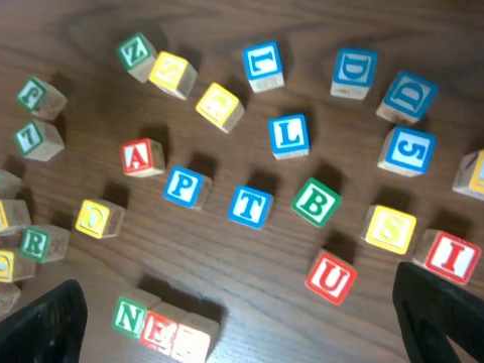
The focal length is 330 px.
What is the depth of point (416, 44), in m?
0.283
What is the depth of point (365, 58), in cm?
26.3
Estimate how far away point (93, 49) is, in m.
0.360
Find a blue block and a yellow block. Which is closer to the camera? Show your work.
Blue block: at (250, 201), depth ≈ 27.4 cm
Yellow block: at (391, 226), depth ≈ 24.8 cm
Compare the depths: 24.8 < 27.4
Answer: yellow block
